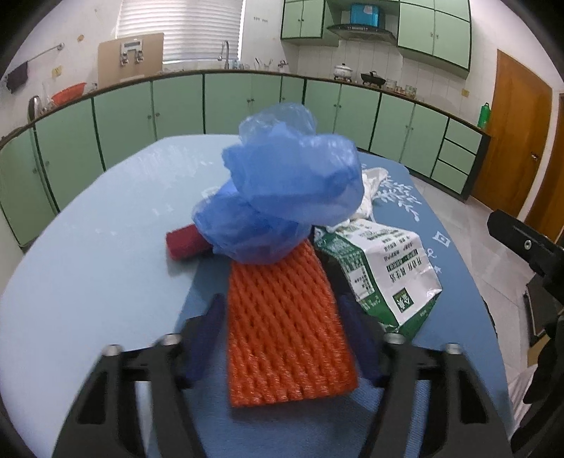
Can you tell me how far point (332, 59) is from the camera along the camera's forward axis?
2055 millimetres

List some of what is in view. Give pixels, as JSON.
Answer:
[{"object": "orange foam mesh fruit sleeve", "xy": [287, 328]}]

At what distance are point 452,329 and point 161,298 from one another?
231 millimetres

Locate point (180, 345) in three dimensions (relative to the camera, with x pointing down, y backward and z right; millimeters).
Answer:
(40, -69, -39)

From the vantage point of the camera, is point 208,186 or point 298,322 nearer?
point 298,322

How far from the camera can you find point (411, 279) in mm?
129

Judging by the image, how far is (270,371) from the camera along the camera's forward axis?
0.09 metres

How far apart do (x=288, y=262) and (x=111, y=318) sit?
5.43 inches

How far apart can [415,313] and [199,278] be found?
0.15m

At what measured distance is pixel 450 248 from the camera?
20.7 centimetres

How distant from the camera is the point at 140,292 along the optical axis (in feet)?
0.44

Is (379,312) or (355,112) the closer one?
(379,312)

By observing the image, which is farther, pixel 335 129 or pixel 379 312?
pixel 335 129

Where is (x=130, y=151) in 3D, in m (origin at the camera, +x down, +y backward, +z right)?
(-0.609, -1.130, -1.052)

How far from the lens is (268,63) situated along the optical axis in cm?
202.1

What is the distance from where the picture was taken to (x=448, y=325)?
0.13m

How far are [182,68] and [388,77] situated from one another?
2214 millimetres

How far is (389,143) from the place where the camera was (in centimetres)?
184.5
